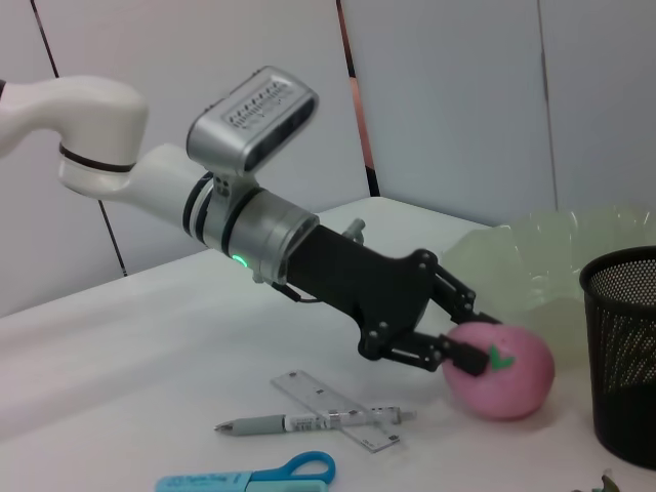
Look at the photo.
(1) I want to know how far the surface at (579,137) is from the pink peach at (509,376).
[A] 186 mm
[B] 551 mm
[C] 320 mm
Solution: C
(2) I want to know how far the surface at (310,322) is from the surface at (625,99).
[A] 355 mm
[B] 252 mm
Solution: A
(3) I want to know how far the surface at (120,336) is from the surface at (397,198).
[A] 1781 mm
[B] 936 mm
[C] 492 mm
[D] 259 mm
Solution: C
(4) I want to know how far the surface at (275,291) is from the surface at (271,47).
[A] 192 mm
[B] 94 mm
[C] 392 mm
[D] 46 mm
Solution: C
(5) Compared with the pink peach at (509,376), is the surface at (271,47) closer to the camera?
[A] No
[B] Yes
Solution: A
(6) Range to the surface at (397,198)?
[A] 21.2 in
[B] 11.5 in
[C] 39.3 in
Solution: C
